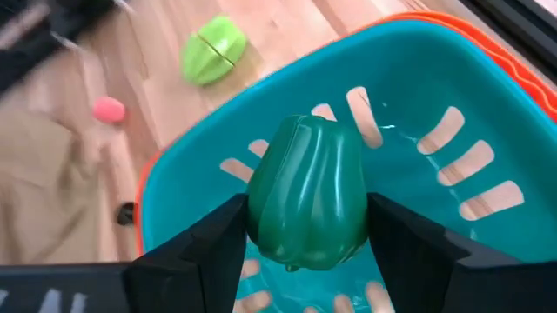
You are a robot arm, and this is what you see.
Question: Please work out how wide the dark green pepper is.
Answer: That'd be about 4.2cm.

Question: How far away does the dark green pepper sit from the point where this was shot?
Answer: Roughly 9.1cm.

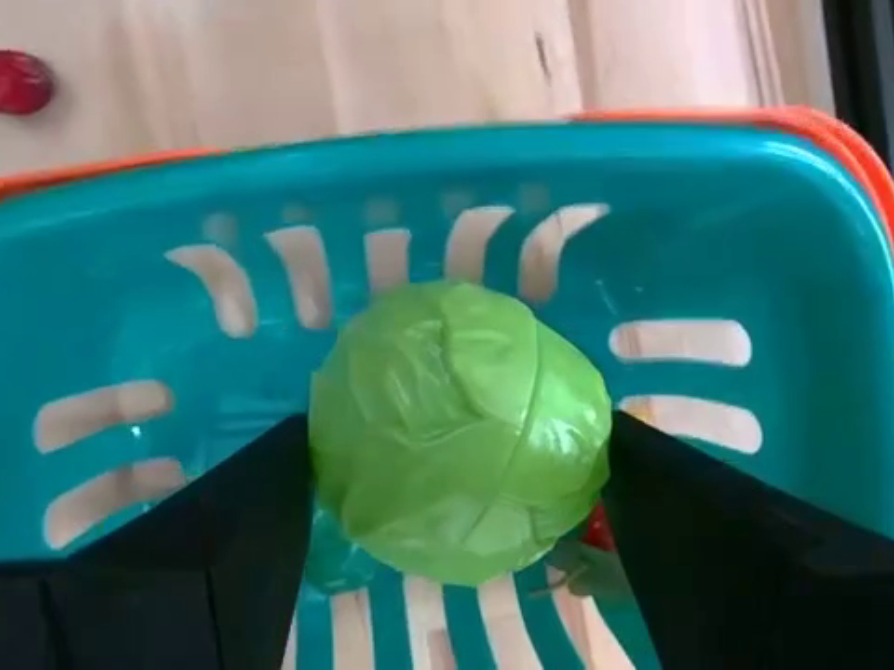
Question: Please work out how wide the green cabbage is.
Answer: That'd be about 4.8cm.

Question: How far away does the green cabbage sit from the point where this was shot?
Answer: Roughly 8.6cm.

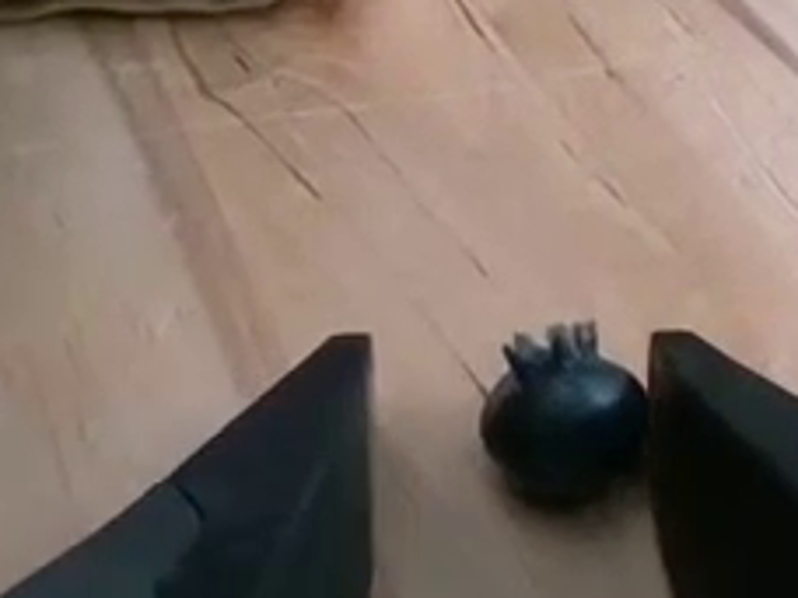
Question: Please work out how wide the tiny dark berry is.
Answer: That'd be about 1.5cm.

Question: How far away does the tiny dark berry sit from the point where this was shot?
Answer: Roughly 10.2cm.

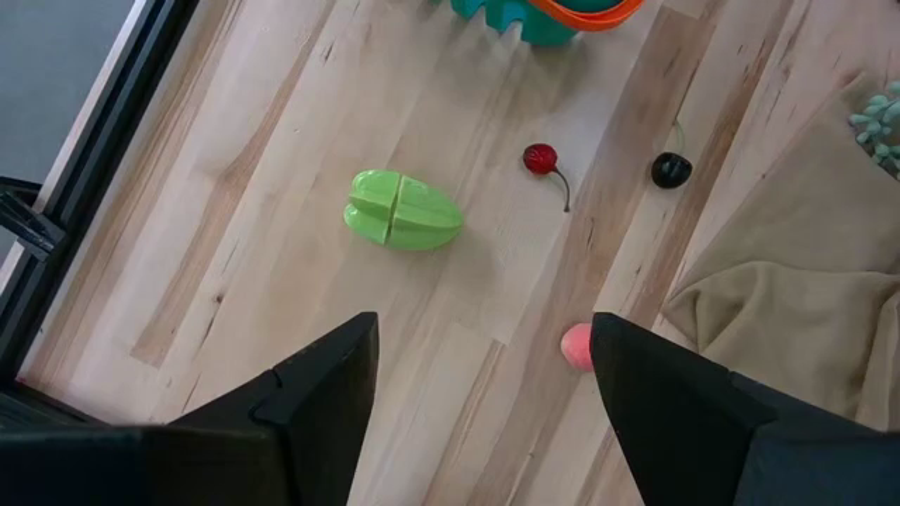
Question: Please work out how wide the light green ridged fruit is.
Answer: That'd be about 4.7cm.

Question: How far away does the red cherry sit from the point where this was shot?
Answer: Roughly 31.6cm.

